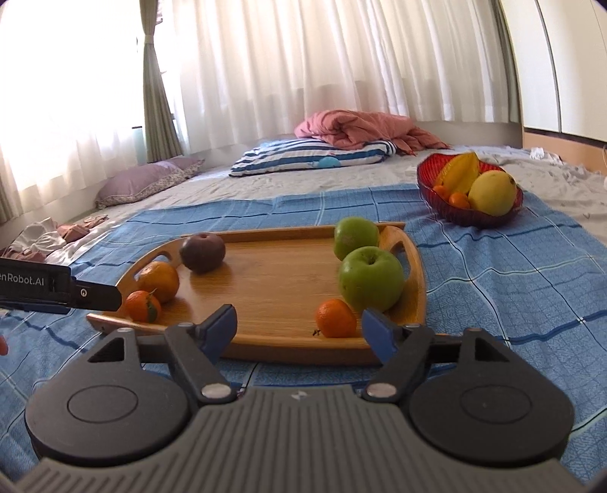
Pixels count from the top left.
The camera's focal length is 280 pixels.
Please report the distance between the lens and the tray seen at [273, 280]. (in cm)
34.1 cm
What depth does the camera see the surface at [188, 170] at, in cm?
159.5 cm
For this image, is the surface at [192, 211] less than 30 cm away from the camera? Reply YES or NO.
NO
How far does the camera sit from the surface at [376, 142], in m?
1.089 m
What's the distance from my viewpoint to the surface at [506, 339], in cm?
18.1 cm
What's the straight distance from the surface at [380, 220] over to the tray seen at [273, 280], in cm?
23.4 cm
